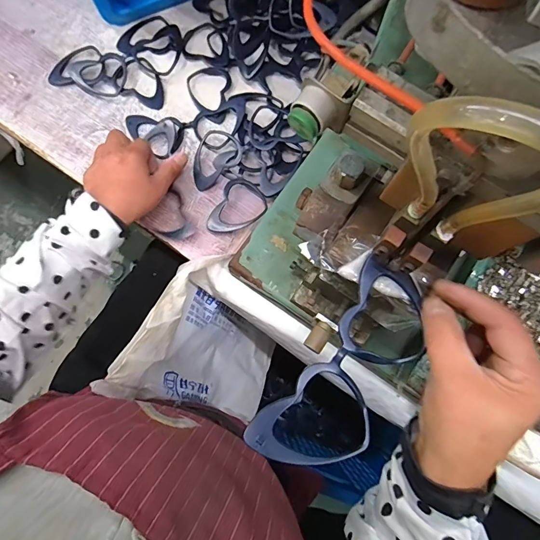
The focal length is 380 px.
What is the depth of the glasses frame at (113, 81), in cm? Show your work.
Edge pixels: (53, 68), (164, 94)
True size ≈ 14.7 cm
Size in the image = sqrt((164 - 53)^2 + (94 - 68)^2) = 114 px
Distance from the camera = focal length * true size / size in the image = 380 * 14.7 / 114 = 49.0 cm
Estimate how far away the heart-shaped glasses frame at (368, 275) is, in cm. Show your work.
Edge pixels: (408, 274), (274, 461)
True size ≈ 14.5 cm
Size in the image = sqrt((408 - 274)^2 + (461 - 274)^2) = 230 px
Distance from the camera = focal length * true size / size in the image = 380 * 14.5 / 230 = 24.0 cm
